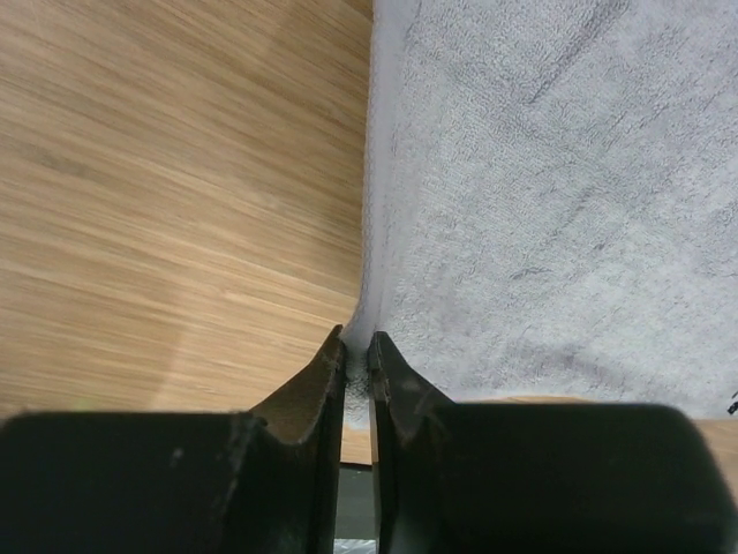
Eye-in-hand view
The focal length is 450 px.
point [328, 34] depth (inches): 5.5
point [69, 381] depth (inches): 8.4
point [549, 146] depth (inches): 7.0
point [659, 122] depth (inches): 7.1
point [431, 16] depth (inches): 5.6
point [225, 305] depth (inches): 8.0
